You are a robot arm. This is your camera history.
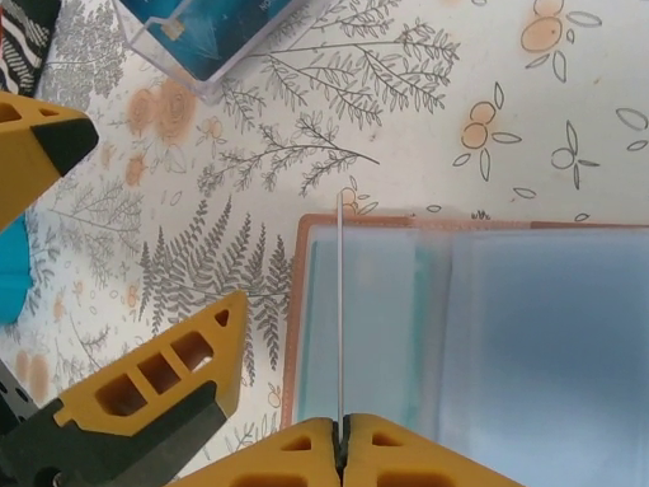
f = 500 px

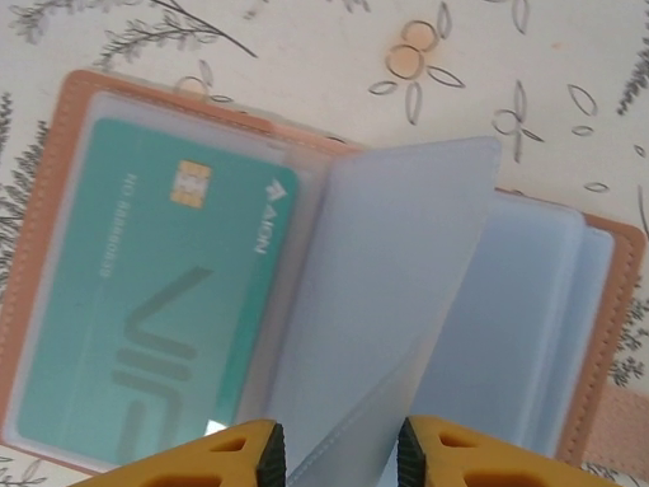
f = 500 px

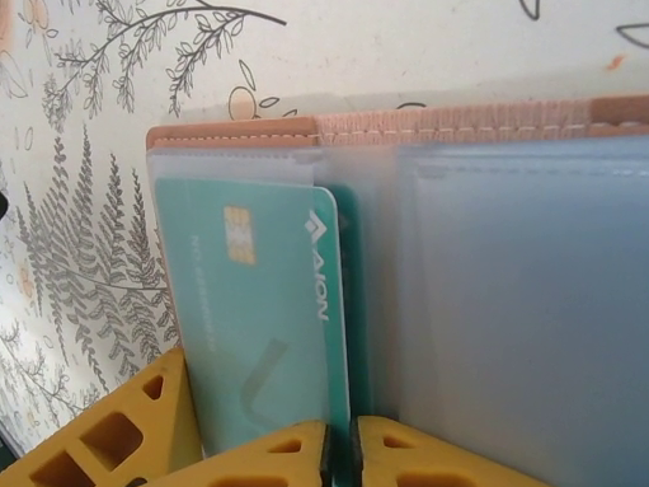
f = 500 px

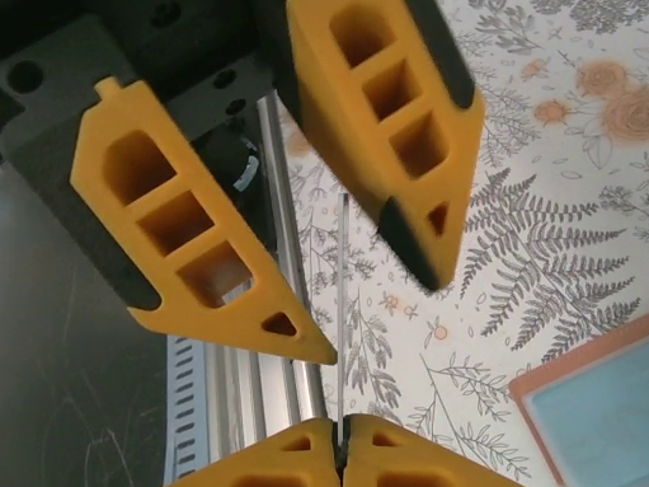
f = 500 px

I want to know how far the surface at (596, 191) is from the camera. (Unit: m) 0.306 m.
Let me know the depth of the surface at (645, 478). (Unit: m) 0.223 m.
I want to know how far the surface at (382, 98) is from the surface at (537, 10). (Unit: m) 0.368 m.
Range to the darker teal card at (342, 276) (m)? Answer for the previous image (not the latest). 0.085 m.
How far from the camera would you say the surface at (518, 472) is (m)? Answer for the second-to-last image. 0.072 m.
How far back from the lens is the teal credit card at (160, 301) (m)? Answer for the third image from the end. 0.129 m.
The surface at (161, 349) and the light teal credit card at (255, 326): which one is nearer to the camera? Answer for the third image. The light teal credit card at (255, 326).
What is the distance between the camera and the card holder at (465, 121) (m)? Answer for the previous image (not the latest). 0.071 m.
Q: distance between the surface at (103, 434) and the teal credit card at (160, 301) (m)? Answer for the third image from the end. 0.039 m.
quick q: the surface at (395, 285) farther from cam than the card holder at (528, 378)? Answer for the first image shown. Yes.
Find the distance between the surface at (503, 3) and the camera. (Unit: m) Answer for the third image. 0.066 m.
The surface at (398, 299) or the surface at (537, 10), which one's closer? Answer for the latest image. The surface at (398, 299).
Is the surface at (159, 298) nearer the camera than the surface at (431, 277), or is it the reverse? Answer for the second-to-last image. The surface at (431, 277).
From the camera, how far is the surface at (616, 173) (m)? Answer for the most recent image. 0.304 m.
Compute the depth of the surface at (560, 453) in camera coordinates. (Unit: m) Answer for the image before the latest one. 0.067 m.
